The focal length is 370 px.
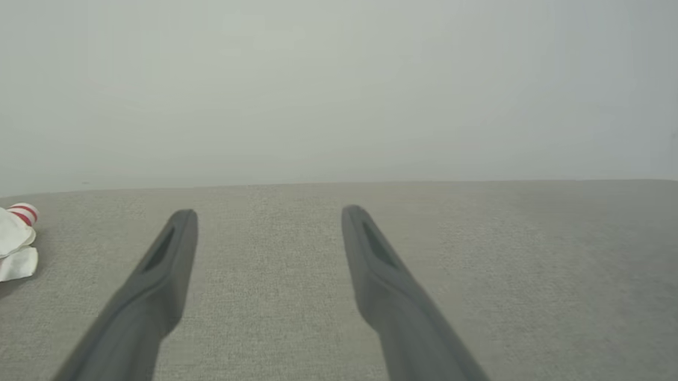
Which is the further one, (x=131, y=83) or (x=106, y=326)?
(x=131, y=83)

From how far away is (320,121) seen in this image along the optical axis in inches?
23.91

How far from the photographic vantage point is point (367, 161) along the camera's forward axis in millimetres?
658

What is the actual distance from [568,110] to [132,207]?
72.7 centimetres

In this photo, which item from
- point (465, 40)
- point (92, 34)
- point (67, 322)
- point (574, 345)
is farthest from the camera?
point (465, 40)

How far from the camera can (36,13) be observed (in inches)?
17.53

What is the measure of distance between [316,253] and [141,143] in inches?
15.79

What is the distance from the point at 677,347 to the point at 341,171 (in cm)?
46.8

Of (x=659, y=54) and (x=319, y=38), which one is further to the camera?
(x=659, y=54)

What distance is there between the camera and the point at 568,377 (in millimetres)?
246

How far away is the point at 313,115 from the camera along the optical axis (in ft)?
1.968

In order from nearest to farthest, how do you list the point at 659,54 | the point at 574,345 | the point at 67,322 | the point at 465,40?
the point at 67,322
the point at 574,345
the point at 465,40
the point at 659,54

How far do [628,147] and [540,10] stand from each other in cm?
35.5

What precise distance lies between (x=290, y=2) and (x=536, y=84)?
1.424 feet

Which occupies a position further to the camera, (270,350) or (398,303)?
(270,350)

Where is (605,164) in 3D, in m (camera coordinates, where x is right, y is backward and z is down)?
(0.515, -0.775, -0.051)

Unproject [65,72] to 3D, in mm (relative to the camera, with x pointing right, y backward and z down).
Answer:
(-404, -488, -177)

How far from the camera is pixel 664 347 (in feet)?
0.907

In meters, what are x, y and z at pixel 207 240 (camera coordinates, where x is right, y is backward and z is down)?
(-0.124, -0.331, 0.047)

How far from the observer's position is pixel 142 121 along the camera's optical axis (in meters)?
0.544

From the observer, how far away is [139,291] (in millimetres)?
72

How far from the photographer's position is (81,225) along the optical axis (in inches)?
13.42

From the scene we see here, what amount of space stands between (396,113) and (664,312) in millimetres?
422
